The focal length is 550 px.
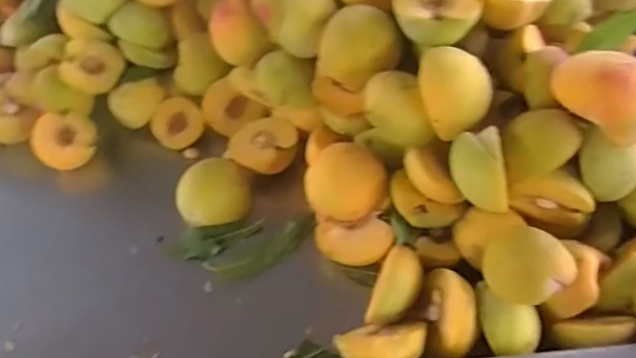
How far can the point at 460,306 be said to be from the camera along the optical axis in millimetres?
384

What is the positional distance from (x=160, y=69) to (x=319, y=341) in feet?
1.055

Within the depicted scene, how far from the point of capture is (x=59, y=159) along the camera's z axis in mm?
550

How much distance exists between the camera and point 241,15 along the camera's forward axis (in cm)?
48.7

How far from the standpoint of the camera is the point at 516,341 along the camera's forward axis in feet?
1.209

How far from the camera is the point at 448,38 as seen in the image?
41.4cm

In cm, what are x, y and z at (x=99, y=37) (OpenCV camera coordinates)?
(-22.3, -14.4, 56.6)

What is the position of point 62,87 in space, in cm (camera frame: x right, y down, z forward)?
(-25.9, -9.3, 56.1)

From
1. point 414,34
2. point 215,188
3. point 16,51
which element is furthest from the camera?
point 16,51

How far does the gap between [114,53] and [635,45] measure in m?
0.500

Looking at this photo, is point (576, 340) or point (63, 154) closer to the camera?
point (576, 340)

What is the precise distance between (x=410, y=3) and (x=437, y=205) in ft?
0.504

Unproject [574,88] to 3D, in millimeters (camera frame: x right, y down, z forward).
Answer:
(169, -60, 366)

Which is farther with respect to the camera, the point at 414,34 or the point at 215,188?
the point at 215,188

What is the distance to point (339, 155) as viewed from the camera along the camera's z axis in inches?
17.68

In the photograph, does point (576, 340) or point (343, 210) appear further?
point (343, 210)

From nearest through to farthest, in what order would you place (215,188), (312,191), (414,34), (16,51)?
(414,34)
(312,191)
(215,188)
(16,51)

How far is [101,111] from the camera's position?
1.915 feet

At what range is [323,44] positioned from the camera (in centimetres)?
44.1

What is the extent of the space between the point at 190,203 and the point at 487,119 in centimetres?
26.7

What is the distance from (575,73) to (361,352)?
23.5cm

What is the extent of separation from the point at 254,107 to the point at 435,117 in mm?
218

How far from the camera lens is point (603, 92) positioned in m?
0.358
